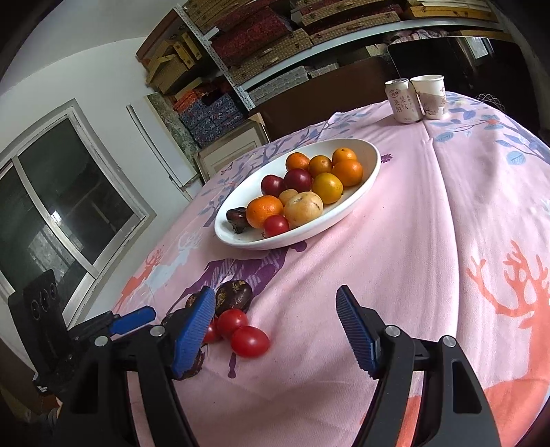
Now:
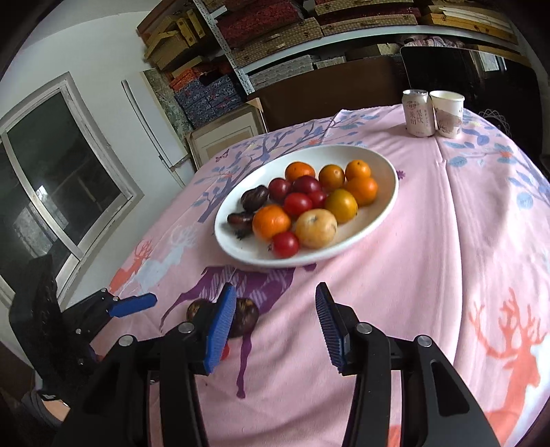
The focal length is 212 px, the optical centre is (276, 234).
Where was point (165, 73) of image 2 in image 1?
[168, 96]
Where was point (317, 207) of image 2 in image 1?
[303, 191]
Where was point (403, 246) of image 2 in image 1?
[390, 217]
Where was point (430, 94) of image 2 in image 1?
[410, 79]
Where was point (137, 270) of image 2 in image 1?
[147, 276]
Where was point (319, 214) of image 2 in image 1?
[304, 195]
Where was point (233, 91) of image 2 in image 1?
[235, 108]
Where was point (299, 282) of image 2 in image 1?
[291, 261]
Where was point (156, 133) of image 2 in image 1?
[164, 155]
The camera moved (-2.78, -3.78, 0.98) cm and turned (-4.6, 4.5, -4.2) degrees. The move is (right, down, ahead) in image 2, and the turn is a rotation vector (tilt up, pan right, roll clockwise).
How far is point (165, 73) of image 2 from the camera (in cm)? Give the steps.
In image 1: (168, 96)
Lens distortion: too large to triangulate
Depth by eye ≈ 113.9 cm
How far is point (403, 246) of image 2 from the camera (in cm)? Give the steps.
In image 1: (390, 217)
Lens distortion: too large to triangulate
Depth by eye ≈ 19.0 cm
